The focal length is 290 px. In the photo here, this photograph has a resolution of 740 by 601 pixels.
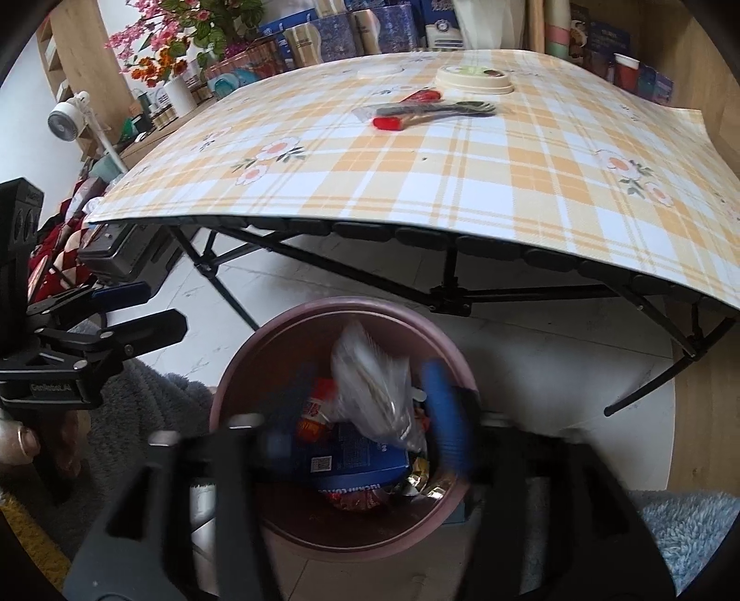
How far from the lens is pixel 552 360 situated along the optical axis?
52.4 cm

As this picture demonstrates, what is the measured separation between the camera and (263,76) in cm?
62.0

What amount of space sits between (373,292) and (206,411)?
0.476m

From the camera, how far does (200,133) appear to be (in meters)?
0.331

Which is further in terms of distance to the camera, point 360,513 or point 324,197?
point 360,513

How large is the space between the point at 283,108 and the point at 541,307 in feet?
2.159

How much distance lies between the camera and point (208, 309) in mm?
785

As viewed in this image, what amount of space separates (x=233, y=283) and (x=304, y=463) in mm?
678

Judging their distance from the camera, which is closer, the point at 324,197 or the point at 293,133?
the point at 324,197

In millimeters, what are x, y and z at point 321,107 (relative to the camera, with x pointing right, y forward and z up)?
(-52, 251, 201)

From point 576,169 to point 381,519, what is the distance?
38.9 cm

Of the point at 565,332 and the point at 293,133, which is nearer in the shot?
the point at 293,133

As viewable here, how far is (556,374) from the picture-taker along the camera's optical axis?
0.505m

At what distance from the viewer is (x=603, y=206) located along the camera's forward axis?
0.361 feet

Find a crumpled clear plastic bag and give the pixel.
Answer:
(375,393)

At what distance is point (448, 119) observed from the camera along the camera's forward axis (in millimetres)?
183

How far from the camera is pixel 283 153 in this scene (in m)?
0.192

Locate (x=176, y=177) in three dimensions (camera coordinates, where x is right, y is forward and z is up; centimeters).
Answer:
(-20.8, 23.4, 12.8)
